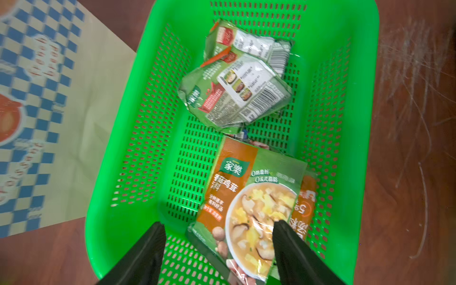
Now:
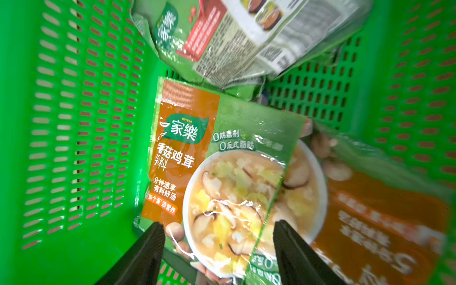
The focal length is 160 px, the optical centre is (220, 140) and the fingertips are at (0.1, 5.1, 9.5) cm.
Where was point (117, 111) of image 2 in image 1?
[162, 132]
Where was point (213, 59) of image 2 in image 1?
[217, 112]
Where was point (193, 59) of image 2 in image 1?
[206, 111]
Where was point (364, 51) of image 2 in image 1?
[295, 112]
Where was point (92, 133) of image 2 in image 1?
[150, 146]
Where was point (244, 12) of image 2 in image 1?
[234, 91]
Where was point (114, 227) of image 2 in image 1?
[146, 212]
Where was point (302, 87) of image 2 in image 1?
[265, 129]
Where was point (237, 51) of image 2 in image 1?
[230, 109]
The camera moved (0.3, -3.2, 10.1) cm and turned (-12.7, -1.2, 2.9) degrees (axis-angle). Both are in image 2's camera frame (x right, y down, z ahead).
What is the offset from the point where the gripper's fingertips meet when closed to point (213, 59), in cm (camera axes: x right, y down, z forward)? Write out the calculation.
In image 1: (217, 112)
Lens distortion: small
With the camera's turn undone = (217, 112) rotated by (12.7, 1.2, -2.9) degrees = (218, 73)
Parallax in y = 73 - 59 = 14 px
Pixels from centre = 73 - 140 = -67 px
Depth = (focal length · move down - pixels from centre · move ahead) / parallax = (160 · (-3.2) - (-67) · 10.1) / 14 = (-512 - (-676.7)) / 14 = 164.7 / 14 = 11.8 cm
Right of the camera ≈ -0.5 cm
Down from the camera ≈ -5.5 cm
From the fingertips = (right, down, depth) - fingertips = (-0.5, -5.5, 11.8) - (0.1, 5.1, 9.5) = (-0.6, -10.6, 2.3) cm
Between the fingers? no
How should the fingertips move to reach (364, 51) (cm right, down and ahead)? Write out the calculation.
In image 1: (295, 112)
Lens distortion: small
With the camera's turn undone = (295, 112) rotated by (12.7, 1.2, -2.9) degrees = (302, 68)
Parallax in x = 302 - 364 = -62 px
Pixels from centre = 302 - 220 = 82 px
Depth = (focal length · move right - pixels from centre · move ahead) / parallax = (160 · 0.3 - 82 · 10.1) / (-62) = (48 - 828.2) / (-62) = -780.2 / (-62) = 12.6 cm
Right of the camera ≈ 11.4 cm
Down from the camera ≈ -6.5 cm
From the fingertips = (right, down, depth) - fingertips = (11.4, -6.5, 12.6) - (0.1, 5.1, 9.5) = (11.3, -11.6, 3.1) cm
Between the fingers? no
